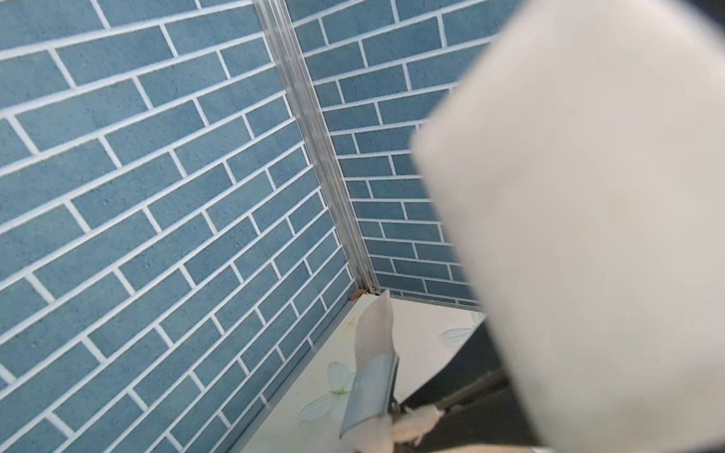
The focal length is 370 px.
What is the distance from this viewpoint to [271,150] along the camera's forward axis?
621 millimetres

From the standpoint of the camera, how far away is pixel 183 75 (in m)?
0.51

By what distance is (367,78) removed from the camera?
0.58 metres

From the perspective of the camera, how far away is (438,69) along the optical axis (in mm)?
510

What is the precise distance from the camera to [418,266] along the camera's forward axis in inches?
28.22

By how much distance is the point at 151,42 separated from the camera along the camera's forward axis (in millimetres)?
472

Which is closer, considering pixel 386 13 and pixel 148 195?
pixel 148 195

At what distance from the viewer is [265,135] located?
0.61 meters

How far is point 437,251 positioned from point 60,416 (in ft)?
1.80

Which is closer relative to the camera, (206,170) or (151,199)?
(151,199)

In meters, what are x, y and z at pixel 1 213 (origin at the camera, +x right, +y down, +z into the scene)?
(-0.336, -0.011, 0.369)

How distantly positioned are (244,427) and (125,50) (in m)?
0.51

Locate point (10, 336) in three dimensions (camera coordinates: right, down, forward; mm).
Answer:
(-336, 99, 372)

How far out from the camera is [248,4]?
1.909 feet

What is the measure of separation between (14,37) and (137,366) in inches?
13.47

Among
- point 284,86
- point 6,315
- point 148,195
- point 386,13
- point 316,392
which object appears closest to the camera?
point 6,315

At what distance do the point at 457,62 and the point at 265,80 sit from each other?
30.0 cm

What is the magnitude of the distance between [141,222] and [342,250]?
0.38m

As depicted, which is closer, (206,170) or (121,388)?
(121,388)

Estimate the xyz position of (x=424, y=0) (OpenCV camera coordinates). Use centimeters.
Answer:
(8.0, -26.5, 47.7)

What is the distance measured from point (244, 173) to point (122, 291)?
0.724ft

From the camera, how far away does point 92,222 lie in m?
0.43

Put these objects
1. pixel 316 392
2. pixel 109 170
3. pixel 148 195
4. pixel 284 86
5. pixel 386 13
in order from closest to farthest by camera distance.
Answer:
1. pixel 109 170
2. pixel 148 195
3. pixel 386 13
4. pixel 316 392
5. pixel 284 86
